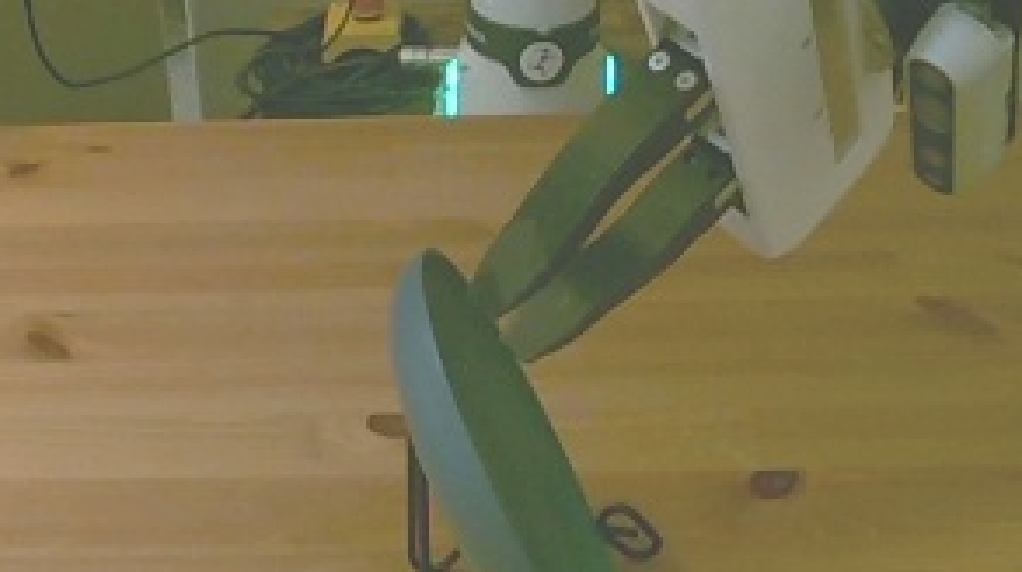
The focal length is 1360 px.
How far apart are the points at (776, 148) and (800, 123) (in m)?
0.012
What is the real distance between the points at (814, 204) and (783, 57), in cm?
10.3
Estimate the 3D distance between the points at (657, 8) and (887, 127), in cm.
15.4
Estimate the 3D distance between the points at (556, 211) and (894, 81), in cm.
15.1
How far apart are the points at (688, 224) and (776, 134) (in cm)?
4.3
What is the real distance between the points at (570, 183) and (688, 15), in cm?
7.1
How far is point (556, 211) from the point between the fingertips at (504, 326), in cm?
4.6
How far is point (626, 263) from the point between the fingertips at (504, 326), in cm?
4.9
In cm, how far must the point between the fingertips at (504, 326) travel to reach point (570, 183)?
5.5
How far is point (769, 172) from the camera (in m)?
0.474
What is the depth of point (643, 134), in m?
0.434
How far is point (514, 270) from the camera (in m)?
0.443
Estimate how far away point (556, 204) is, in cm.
44.3
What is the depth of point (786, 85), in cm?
44.4
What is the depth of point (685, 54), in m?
0.438
